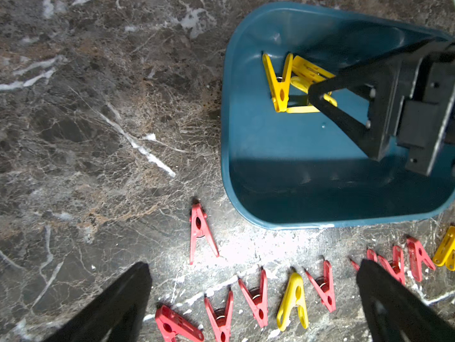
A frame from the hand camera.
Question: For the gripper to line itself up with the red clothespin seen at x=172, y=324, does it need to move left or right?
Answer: left

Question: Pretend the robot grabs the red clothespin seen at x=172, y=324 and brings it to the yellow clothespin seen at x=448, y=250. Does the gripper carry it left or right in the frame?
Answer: right

